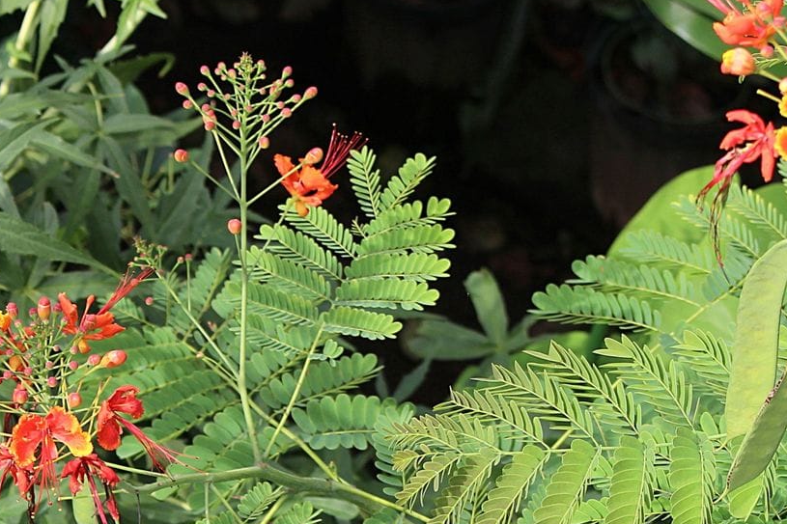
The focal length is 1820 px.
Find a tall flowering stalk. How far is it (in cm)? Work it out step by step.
Location: (240, 144)
Endpoints: (251, 57), (258, 460)
Apparent span = sqrt((258 - 251)^2 + (460 - 57)^2) = 403 px
Real span: about 20.7 cm
Depth = focal length * real span / apparent span = 1820 * 20.7 / 403 = 93.5 cm
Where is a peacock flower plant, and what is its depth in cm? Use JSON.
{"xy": [38, 396], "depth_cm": 84.0}
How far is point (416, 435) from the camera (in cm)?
86.0
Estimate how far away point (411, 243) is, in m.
0.955
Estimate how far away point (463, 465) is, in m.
0.874
